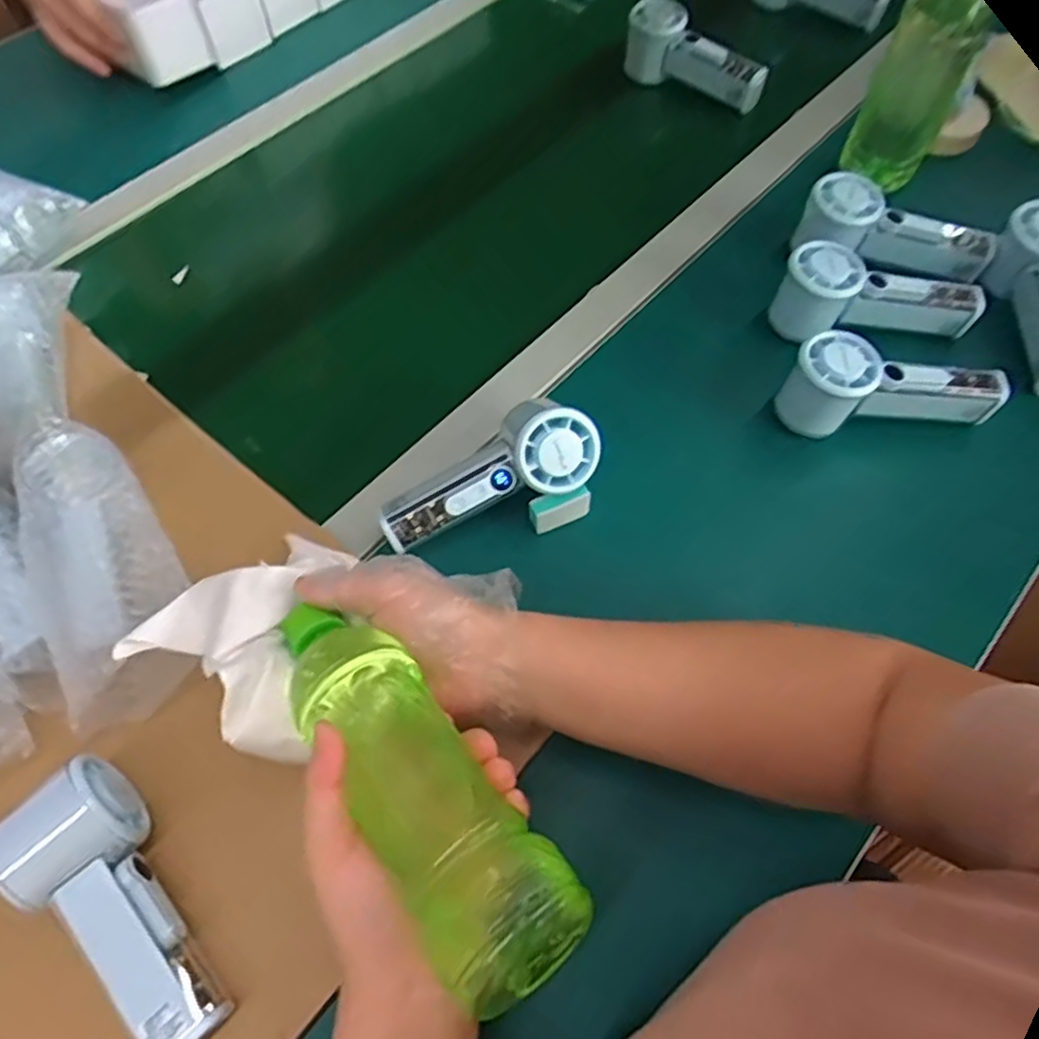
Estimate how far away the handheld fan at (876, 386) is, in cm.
53.8
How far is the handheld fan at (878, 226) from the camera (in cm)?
60.9
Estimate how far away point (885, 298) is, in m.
0.547
